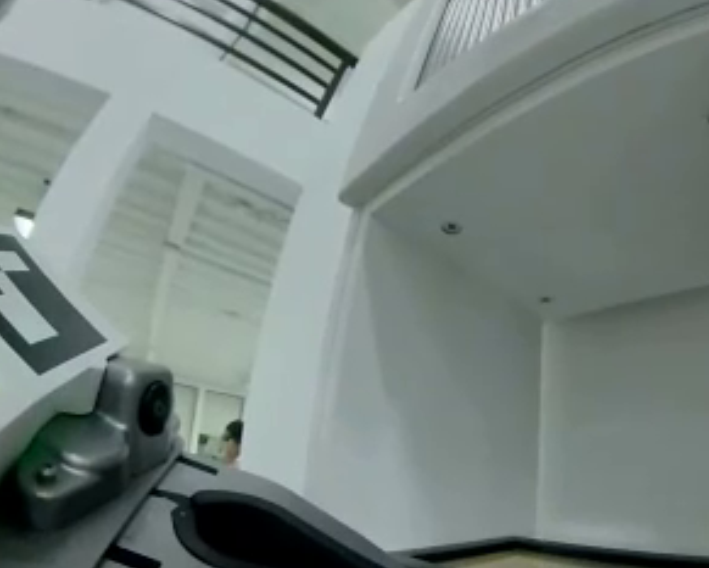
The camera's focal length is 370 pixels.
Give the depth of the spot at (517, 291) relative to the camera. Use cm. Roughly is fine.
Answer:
30 centimeters
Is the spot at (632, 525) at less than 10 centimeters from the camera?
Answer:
No
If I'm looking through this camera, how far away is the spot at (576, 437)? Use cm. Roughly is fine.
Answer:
29 centimeters
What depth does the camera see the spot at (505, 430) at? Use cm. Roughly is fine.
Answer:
30 centimeters
